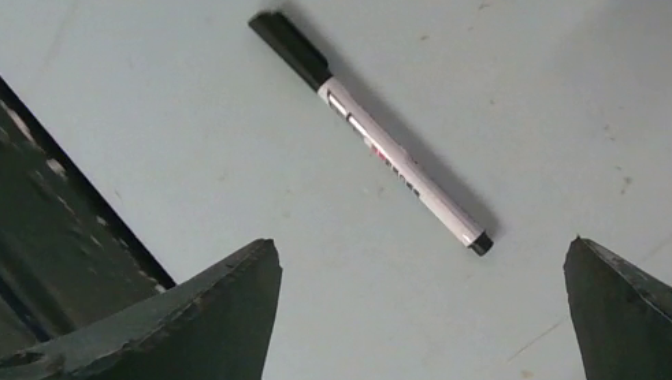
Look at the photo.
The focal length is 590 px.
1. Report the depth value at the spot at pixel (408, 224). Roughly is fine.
261 mm
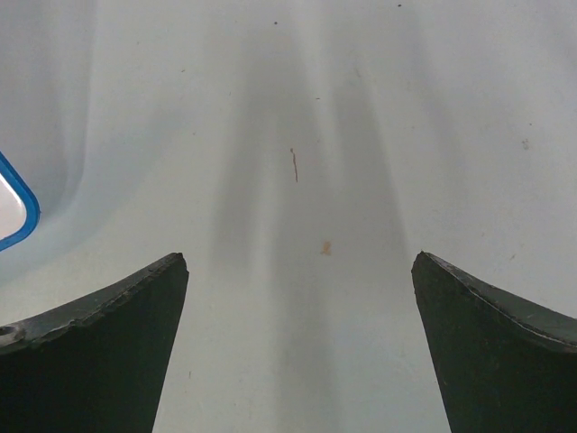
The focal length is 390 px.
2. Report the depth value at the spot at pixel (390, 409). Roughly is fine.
180 mm
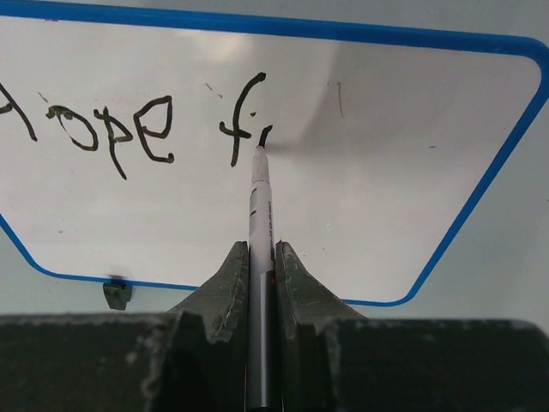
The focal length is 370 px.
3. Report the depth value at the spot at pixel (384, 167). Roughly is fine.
193 mm
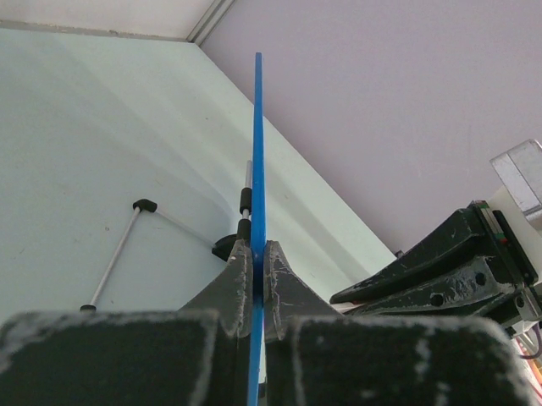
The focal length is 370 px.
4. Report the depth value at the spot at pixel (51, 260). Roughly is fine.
272 mm
